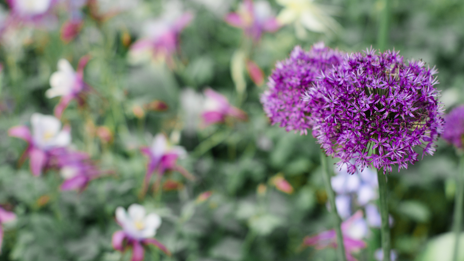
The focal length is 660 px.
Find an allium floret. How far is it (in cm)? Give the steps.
Position in the image: (376, 110)
Edge pixels: (310, 110), (440, 110)
Apparent span = 440 - 310 = 130 px
Real span ≈ 8.7 cm
Depth = focal length * real span / apparent span = 660 * 8.7 / 130 = 44.2 cm
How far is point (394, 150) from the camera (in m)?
0.434
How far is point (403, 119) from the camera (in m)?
0.436
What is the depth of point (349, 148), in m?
0.438
